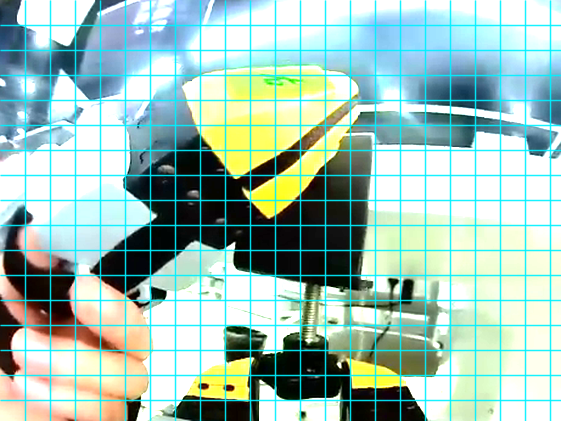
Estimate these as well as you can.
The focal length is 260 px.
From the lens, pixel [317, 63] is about 105.6 inches away.
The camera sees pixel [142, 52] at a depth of 28.0 inches.
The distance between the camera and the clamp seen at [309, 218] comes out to 3.5 inches.
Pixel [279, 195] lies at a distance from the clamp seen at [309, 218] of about 0.6 inches.
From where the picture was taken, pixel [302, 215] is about 3.6 inches away.
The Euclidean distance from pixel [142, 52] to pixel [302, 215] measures 39.3 inches.
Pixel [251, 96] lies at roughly 2.3 inches from the camera.
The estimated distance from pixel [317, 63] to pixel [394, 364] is 118.9 inches.
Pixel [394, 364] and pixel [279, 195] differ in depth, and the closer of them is pixel [279, 195].
